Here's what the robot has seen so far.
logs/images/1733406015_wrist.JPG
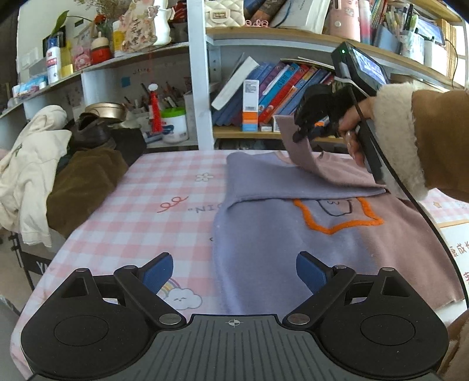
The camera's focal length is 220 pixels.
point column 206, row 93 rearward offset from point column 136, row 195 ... 9.7 centimeters
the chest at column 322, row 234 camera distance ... 28.6 centimeters
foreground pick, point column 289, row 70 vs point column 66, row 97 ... point column 289, row 70
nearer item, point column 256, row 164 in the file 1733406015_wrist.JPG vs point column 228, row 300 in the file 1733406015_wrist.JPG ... point column 228, row 300 in the file 1733406015_wrist.JPG
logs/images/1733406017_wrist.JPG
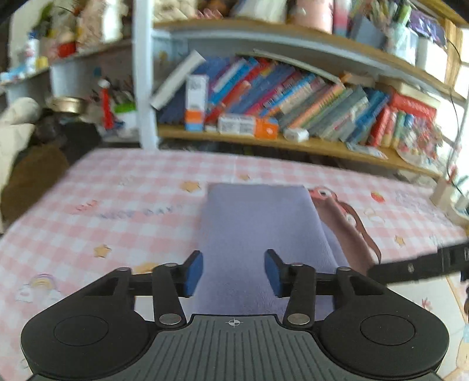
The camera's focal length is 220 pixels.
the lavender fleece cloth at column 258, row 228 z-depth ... 23.7 centimeters
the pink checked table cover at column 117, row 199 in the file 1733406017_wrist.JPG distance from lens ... 36.2 centimeters
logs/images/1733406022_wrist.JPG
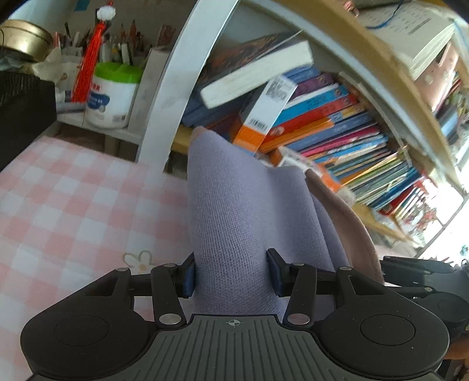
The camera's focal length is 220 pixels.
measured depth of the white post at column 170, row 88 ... 22.6 centimeters
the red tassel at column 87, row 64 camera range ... 19.7 centimeters
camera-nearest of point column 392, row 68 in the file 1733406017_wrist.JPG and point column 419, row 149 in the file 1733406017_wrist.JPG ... point column 392, row 68 in the file 1733406017_wrist.JPG
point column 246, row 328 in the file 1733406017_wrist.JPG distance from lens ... 5.6 centimeters
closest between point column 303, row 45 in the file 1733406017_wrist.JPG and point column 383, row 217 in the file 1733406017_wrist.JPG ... point column 383, row 217 in the file 1733406017_wrist.JPG
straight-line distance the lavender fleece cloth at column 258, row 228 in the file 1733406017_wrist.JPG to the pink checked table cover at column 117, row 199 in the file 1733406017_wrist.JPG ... 27.4 centimeters
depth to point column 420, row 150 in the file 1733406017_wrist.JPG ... 49.2 centimeters
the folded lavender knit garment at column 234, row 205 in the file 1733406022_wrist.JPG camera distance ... 14.2 centimeters
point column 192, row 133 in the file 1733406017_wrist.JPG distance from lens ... 53.4 centimeters
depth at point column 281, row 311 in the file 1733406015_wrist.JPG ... 19.2 centimeters
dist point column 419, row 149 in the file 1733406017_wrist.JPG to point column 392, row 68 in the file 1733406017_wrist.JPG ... 26.6 centimeters
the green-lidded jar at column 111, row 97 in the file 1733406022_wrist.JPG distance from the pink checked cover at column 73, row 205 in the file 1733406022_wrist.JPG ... 18.8 centimeters
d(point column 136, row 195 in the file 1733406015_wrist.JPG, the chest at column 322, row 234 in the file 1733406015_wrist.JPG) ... 34.3 centimeters
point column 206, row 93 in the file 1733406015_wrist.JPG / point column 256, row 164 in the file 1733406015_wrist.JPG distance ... 23.4 centimeters
